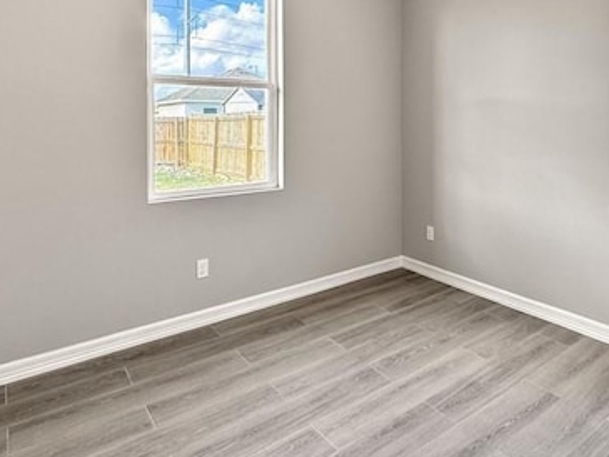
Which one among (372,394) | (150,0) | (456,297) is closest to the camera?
(372,394)

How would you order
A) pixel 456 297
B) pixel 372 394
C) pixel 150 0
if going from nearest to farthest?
pixel 372 394 < pixel 150 0 < pixel 456 297

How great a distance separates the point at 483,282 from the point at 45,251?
278cm

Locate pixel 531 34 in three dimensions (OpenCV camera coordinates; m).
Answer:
(1.50, -1.28, 2.84)

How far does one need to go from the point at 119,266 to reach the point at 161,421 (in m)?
0.99

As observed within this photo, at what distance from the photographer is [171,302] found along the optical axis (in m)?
3.18

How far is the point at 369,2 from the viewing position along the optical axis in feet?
11.9

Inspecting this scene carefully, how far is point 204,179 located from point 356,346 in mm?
1433

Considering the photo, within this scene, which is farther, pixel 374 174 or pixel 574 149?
pixel 374 174

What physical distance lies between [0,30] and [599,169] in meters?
3.28

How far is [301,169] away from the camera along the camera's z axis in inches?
139

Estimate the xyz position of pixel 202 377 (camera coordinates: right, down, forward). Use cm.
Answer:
(-49, 75, 269)

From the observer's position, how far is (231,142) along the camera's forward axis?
3297 millimetres

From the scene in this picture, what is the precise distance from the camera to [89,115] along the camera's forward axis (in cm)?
275

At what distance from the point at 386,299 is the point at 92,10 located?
258 centimetres

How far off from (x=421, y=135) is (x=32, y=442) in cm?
307

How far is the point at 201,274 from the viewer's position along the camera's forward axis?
3251 mm

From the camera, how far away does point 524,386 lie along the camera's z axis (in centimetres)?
235

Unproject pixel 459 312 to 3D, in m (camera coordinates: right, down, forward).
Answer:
(1.08, 0.57, 3.24)

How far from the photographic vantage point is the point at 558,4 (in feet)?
8.71

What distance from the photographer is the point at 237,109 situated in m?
3.29

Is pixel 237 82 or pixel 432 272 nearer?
pixel 237 82
